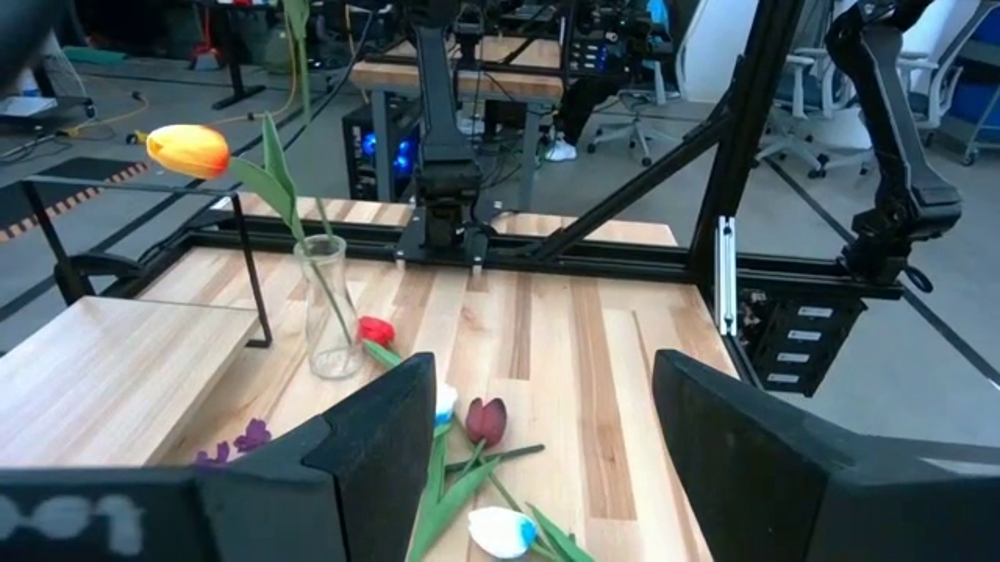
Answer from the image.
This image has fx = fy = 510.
Prompt: Suppose the green leaf at (258, 180) gets bumped leftward in the photo. Does that move it toward the centre?
A: yes
B: no
Response: B

Prompt: Which way, rightward or leftward in the camera's view, must the green leaf at (258, 180) be slid to knock into the red tulip at (488, 416)?
A: rightward
B: leftward
Response: A

Prompt: Scrolling through this picture from its upper end, which of the red tulip at (488, 416) or the green leaf at (258, 180) do you come across first?
A: the red tulip
B: the green leaf
Response: B

